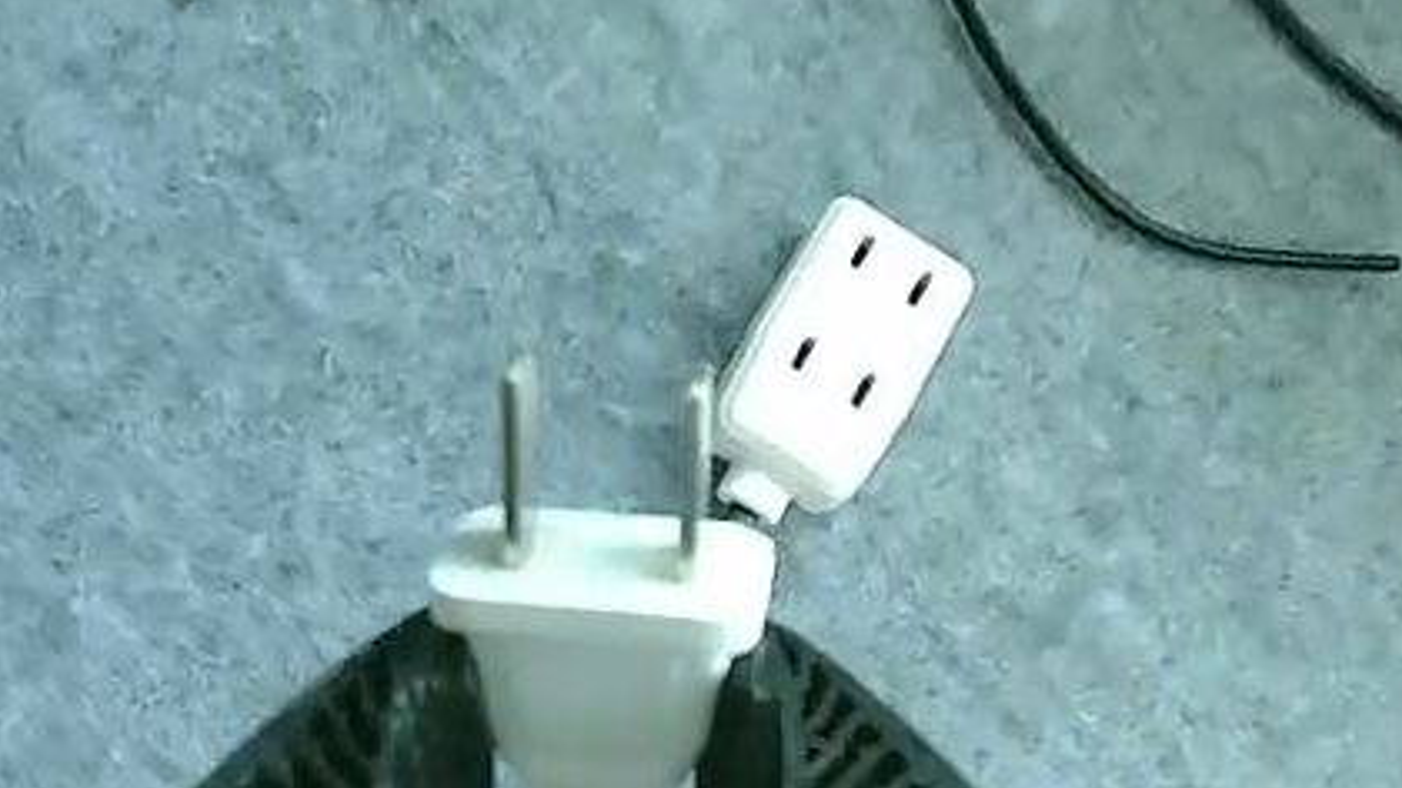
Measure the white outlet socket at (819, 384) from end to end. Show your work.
Actual size ~ 4.9 cm
Opposite edges: (766, 474), (910, 234)
Apparent size = sqrt((910 - 766)**2 + (474 - 234)**2) = 280 px
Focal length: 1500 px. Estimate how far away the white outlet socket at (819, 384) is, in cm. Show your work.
Distance = focal length * actual size / apparent size = 1500 * 4.9 / 280 = 26.3 cm
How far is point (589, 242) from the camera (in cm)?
26.8
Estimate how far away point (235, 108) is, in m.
0.257
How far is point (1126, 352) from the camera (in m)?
0.291
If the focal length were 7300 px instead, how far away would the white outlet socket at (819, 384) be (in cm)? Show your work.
Distance = focal length * actual size / apparent size = 7300 * 4.9 / 280 = 127.8 cm
